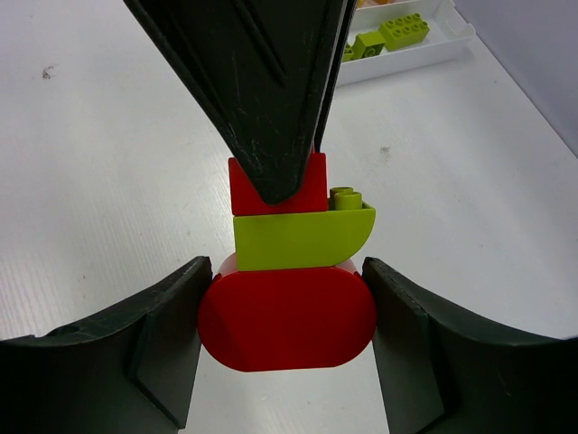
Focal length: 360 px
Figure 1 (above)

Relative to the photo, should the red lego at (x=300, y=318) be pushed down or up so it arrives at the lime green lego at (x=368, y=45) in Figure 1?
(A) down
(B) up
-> B
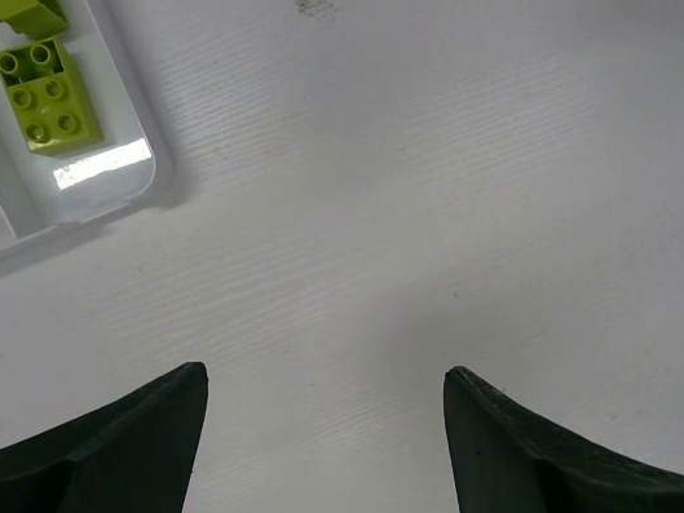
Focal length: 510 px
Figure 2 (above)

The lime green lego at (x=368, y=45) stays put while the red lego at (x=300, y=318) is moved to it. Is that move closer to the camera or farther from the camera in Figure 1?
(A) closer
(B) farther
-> B
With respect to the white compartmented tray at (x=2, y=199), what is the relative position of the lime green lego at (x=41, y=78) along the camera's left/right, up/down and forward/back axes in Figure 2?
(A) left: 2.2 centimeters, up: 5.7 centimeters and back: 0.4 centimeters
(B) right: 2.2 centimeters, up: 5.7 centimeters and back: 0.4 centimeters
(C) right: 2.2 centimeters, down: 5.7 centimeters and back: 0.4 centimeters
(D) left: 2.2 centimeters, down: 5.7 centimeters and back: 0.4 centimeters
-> B
